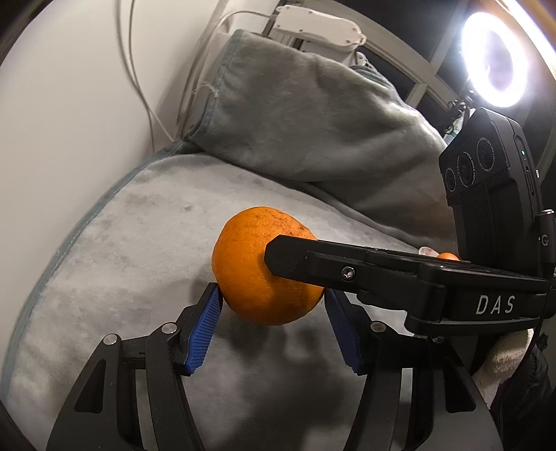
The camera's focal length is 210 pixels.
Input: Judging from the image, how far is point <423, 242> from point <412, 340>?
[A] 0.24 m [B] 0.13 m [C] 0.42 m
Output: C
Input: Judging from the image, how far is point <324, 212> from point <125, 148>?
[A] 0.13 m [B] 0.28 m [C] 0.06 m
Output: B
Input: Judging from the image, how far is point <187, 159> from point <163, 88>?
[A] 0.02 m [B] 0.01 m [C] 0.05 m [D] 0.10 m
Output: D
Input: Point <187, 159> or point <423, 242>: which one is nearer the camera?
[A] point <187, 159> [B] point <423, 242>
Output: A
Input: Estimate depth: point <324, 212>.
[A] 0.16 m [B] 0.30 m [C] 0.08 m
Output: B
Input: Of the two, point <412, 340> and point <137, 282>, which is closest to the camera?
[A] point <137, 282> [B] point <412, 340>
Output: B
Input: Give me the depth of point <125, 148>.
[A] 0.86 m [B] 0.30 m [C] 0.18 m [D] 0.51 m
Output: C
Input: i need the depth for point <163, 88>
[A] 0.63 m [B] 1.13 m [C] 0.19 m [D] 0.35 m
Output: C
